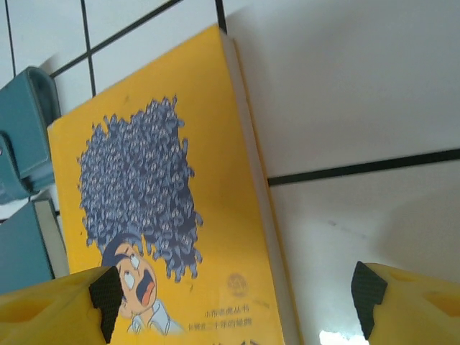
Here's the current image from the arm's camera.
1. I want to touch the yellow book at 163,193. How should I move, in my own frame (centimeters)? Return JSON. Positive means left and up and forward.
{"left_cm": 3.4, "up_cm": 0.4, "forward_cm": 4.9}
